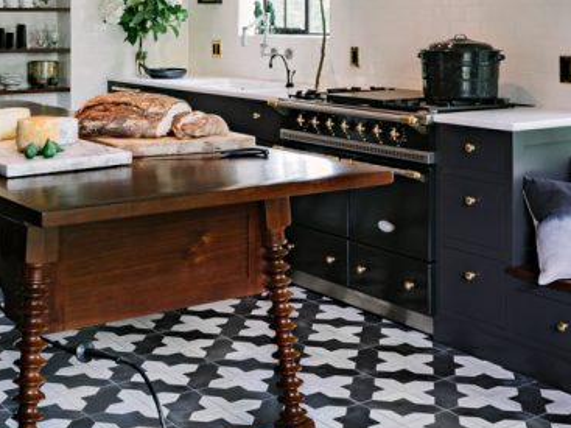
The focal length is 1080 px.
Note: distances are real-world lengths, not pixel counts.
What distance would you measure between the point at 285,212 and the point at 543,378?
5.34 ft

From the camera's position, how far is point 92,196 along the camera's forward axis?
9.11 ft

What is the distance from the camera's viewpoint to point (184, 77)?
7.72 meters

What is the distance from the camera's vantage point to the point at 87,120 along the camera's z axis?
366 cm

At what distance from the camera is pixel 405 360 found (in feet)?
15.2

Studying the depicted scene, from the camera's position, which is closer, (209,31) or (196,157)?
(196,157)

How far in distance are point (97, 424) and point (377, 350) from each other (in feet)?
4.58

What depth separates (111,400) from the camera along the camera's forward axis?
412cm

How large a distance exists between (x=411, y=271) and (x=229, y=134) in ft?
5.44

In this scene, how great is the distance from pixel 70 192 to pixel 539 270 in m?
2.23

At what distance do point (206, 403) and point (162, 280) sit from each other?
1.07 metres

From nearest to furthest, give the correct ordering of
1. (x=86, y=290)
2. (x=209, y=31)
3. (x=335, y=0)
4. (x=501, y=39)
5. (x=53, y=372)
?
(x=86, y=290)
(x=53, y=372)
(x=501, y=39)
(x=335, y=0)
(x=209, y=31)

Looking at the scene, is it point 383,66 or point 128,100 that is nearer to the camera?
point 128,100

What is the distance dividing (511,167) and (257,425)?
1495 mm

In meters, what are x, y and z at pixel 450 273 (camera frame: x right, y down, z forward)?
(0.73, 0.26, 4.80)

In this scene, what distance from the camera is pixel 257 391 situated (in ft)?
13.9

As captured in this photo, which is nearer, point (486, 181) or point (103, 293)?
point (103, 293)

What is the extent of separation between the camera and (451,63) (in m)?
4.98

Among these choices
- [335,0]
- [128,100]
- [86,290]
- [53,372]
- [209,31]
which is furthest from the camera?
[209,31]

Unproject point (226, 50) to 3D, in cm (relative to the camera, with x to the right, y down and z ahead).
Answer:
(-42, -116, 761)

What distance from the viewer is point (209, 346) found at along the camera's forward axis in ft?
15.8

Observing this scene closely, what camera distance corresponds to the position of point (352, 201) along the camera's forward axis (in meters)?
5.31

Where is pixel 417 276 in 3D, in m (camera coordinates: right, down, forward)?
(0.61, 0.29, 4.96)
